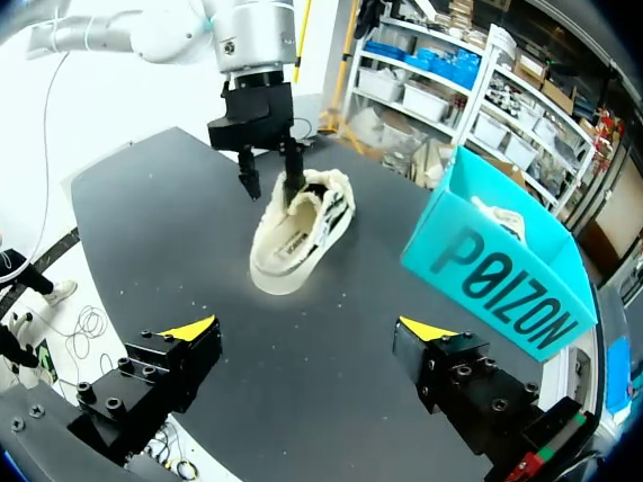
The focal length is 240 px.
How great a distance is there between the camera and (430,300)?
13.52 inches

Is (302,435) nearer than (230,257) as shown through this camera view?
Yes

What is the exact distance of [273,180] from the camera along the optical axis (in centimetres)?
47.8

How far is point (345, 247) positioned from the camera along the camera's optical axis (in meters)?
0.386

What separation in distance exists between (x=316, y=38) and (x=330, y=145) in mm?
1792

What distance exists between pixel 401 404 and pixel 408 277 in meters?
0.201

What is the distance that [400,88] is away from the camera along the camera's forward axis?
5.884ft

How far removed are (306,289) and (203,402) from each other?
20.0 cm

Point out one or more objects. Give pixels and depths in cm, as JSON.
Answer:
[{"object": "shoe", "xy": [292, 225], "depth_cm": 32.9}, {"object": "shoebox", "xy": [500, 277], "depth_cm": 27.4}]

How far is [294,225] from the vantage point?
330 millimetres

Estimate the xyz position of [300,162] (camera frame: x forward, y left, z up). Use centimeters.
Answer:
(30.0, 2.7, 10.2)

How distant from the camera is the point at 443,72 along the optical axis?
1458 mm

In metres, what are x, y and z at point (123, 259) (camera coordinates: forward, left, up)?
(0.281, 0.313, -0.030)

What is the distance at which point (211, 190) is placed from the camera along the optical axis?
424 mm

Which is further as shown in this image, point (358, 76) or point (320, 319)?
point (358, 76)

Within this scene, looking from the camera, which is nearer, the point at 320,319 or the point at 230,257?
the point at 320,319

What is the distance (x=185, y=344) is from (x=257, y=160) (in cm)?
51.3

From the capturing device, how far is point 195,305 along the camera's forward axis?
26.9 cm
